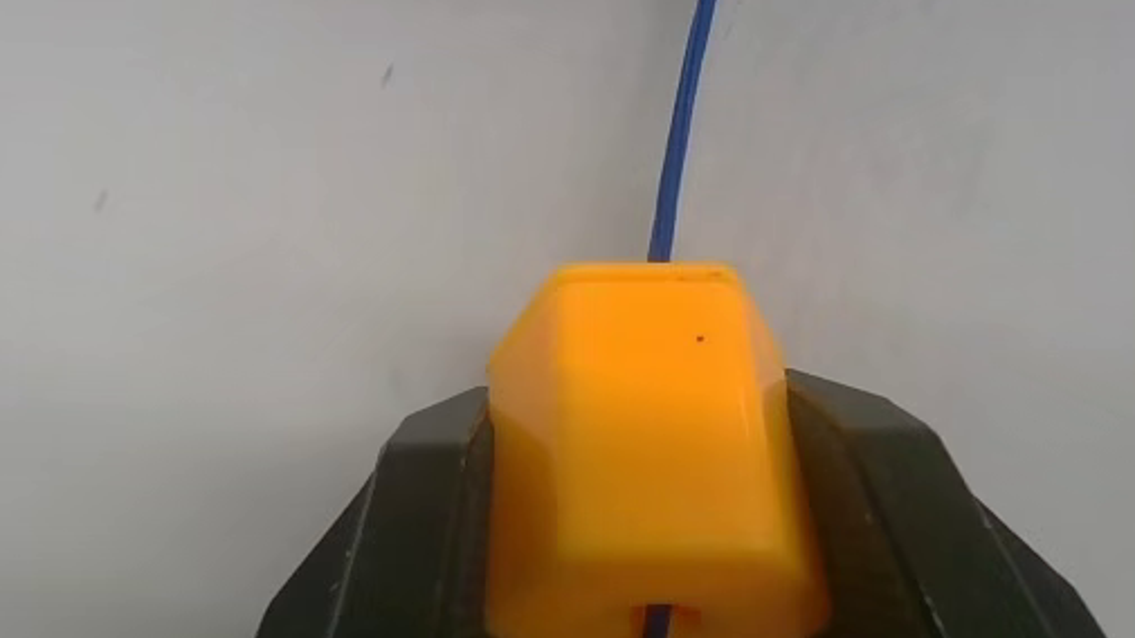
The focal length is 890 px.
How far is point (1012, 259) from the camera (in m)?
0.113
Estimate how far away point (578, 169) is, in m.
0.118
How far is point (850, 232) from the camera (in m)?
0.116
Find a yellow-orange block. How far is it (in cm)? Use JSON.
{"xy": [643, 472], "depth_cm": 7.7}
